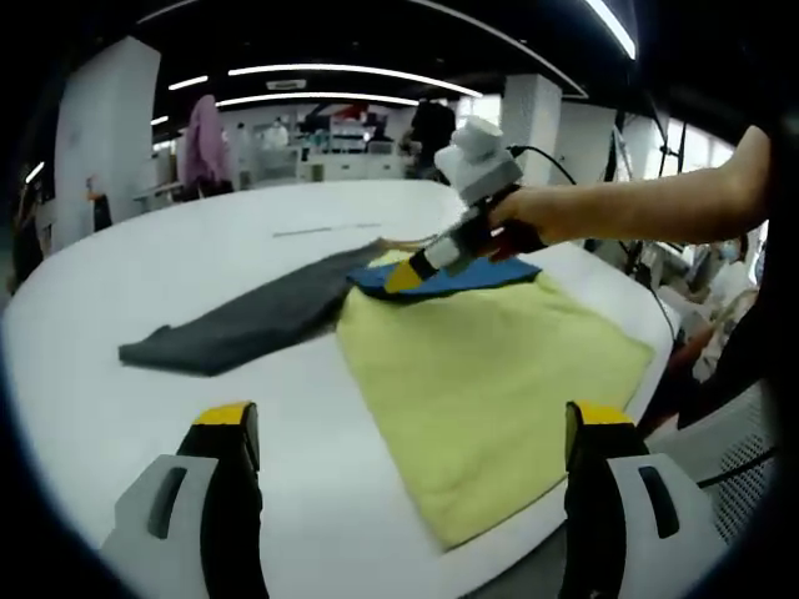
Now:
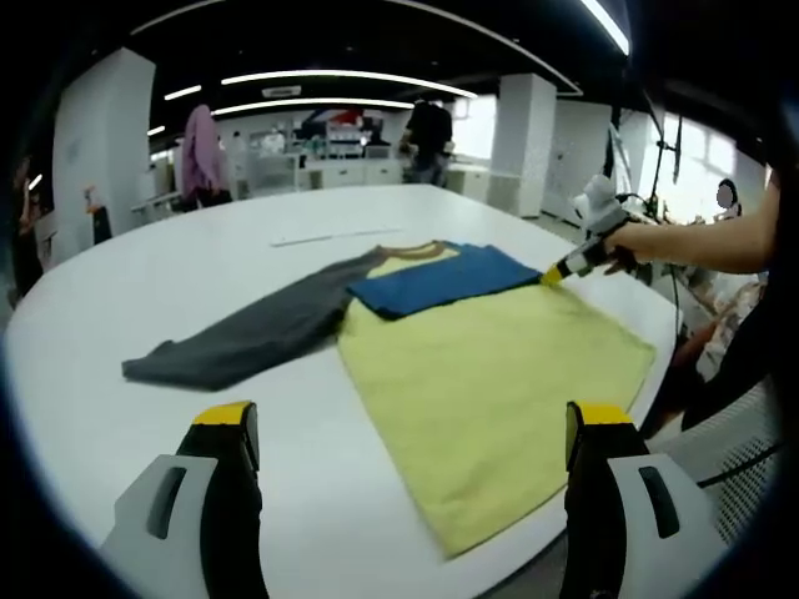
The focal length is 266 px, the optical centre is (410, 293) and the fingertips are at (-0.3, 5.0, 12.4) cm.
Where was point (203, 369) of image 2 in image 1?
[201, 354]
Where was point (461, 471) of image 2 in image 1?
[456, 463]
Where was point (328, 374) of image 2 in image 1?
[327, 361]
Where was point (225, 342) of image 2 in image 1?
[223, 328]
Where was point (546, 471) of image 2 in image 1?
[540, 465]
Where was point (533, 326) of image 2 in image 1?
[530, 322]
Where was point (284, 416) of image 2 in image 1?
[283, 402]
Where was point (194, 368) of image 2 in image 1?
[191, 353]
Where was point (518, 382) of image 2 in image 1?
[514, 376]
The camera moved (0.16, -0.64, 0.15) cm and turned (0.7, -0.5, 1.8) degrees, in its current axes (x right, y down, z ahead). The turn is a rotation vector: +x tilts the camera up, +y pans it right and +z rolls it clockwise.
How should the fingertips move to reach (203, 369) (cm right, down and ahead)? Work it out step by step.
Match in image 1: (201, 354)
Lens distortion: too large to triangulate
Depth ≈ 19.4 cm
Right of the camera ≈ -20.3 cm
Down from the camera ≈ 7.4 cm
From the fingertips = (right, down, depth) − fingertips = (-20.3, 7.4, 19.4) − (-0.3, 5.0, 12.4) = (-20.0, 2.4, 7.0) cm
Between the fingers? no
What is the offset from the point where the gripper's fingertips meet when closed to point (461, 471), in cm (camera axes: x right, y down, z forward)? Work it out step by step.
Match in image 1: (456, 463)
Lens distortion: too large to triangulate
Depth ≈ 15.5 cm
Right of the camera ≈ 3.6 cm
Down from the camera ≈ 12.5 cm
From the fingertips = (right, down, depth) − fingertips = (3.6, 12.5, 15.5) − (-0.3, 5.0, 12.4) = (3.9, 7.5, 3.1) cm
Between the fingers? no
